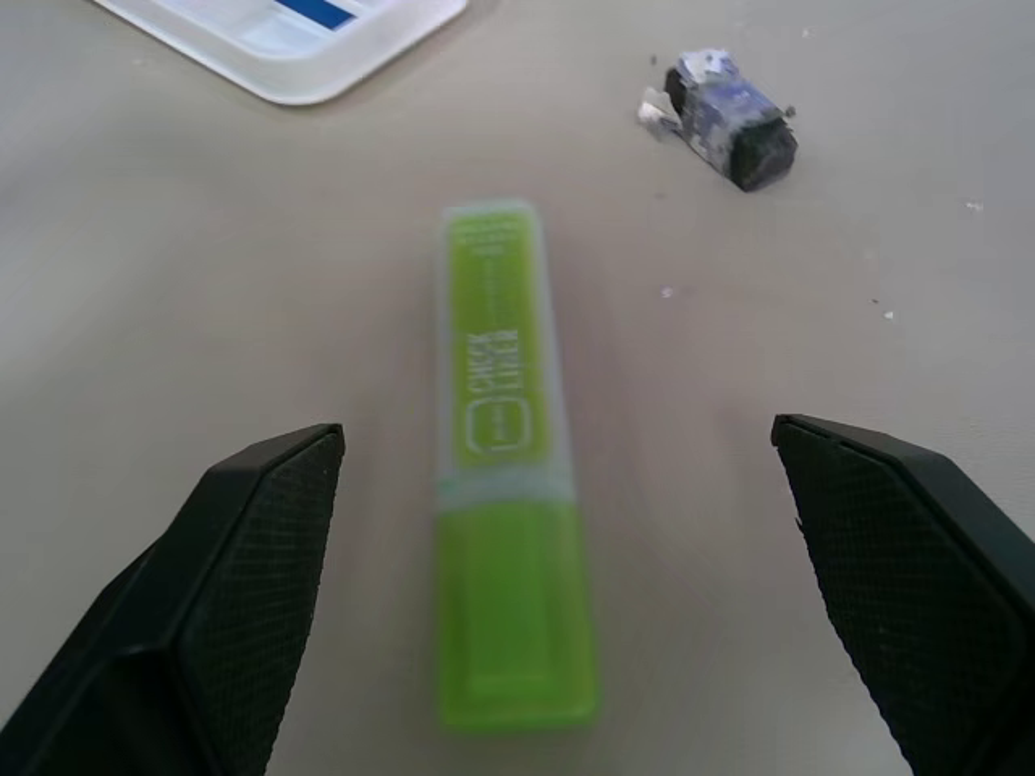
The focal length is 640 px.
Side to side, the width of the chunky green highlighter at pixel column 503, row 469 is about 0.9 inches.
